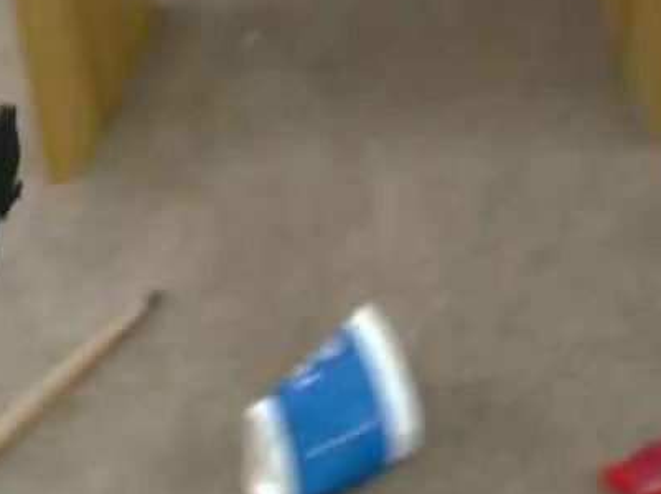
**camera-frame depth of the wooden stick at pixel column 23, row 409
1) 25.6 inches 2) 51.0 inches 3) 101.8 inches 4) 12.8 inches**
1) 25.6 inches

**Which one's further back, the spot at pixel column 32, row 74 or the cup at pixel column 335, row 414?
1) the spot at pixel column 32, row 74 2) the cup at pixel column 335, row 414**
1) the spot at pixel column 32, row 74

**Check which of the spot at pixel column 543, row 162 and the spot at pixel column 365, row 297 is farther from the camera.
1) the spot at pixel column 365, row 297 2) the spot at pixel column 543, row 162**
2) the spot at pixel column 543, row 162

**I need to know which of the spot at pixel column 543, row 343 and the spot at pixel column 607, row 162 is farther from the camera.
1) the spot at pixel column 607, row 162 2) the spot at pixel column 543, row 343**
1) the spot at pixel column 607, row 162

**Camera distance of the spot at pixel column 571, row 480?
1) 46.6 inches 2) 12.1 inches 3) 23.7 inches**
3) 23.7 inches

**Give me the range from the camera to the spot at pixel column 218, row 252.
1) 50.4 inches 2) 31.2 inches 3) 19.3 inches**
2) 31.2 inches

